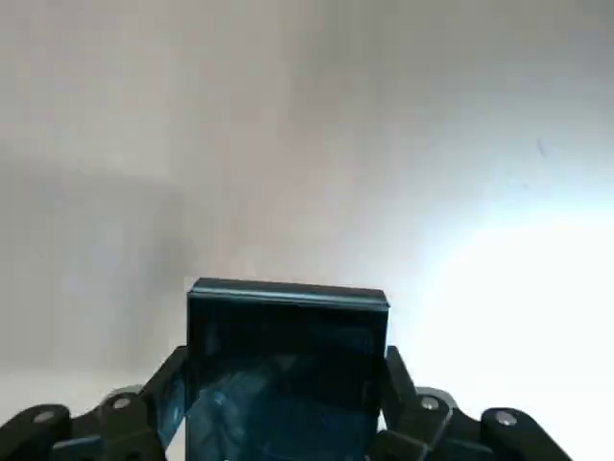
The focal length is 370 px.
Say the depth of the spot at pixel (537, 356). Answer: approx. 229 mm
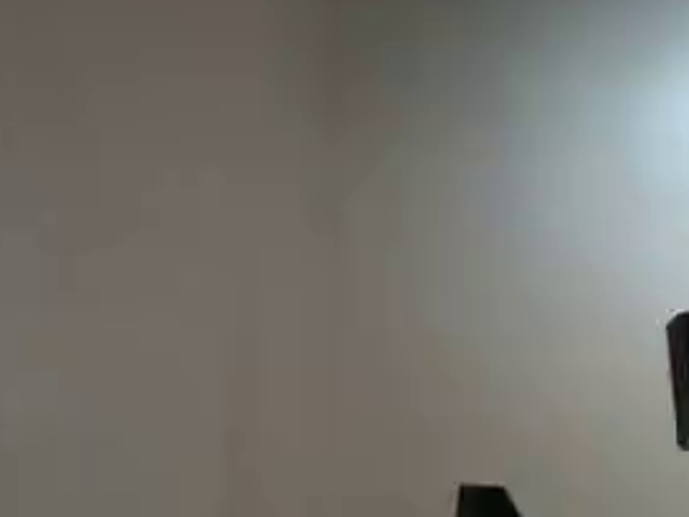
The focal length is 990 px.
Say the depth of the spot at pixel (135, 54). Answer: approx. 575 mm
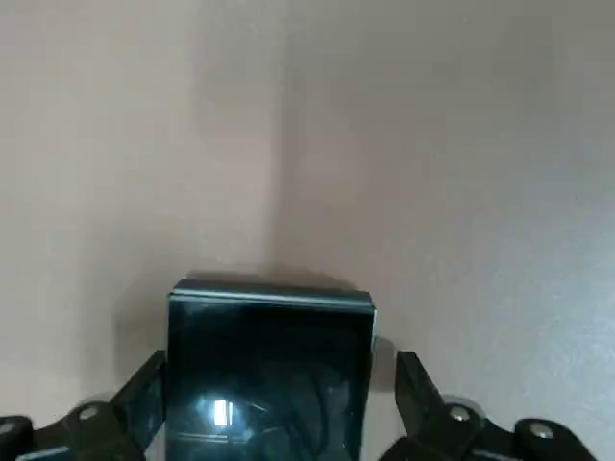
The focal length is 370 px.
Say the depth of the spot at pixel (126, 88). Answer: approx. 134 mm
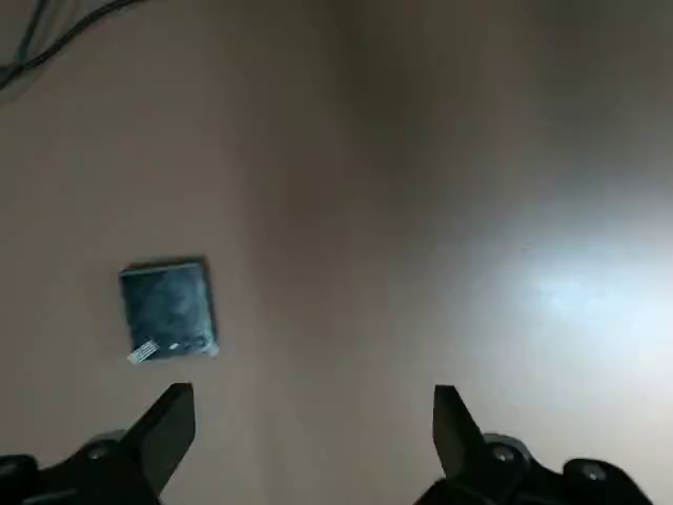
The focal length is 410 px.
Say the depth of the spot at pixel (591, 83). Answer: approx. 407 mm
